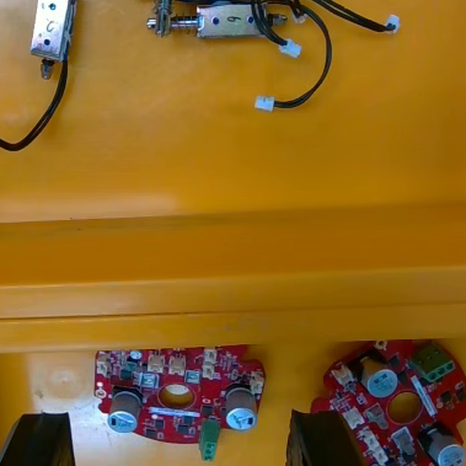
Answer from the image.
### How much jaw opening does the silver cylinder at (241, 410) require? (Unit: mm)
15 mm

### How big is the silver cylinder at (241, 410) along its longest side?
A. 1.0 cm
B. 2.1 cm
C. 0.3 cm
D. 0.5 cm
B

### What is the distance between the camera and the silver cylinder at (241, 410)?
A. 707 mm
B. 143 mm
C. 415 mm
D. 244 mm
D

